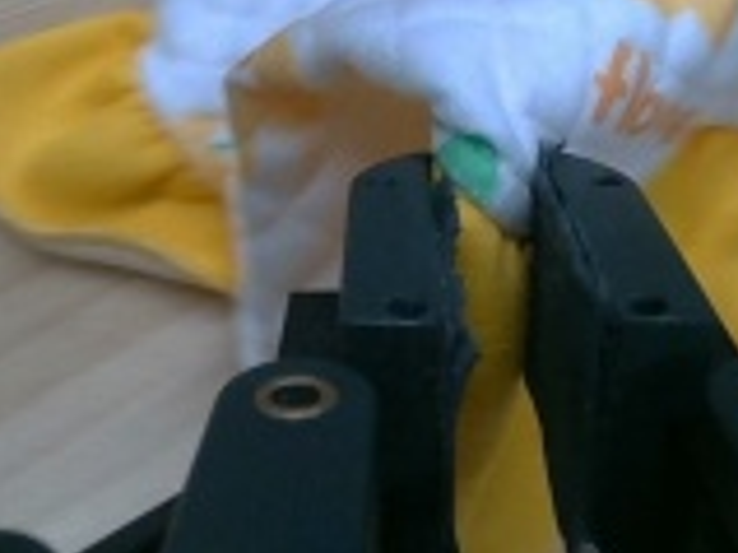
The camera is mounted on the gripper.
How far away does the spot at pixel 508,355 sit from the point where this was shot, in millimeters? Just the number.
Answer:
104
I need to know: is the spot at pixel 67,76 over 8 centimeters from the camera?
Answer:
yes
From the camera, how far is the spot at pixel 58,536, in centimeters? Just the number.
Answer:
16.0
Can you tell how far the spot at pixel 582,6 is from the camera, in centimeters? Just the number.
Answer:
12.9
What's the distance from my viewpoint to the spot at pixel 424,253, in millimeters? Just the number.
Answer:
86
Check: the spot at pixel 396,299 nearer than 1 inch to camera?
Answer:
no
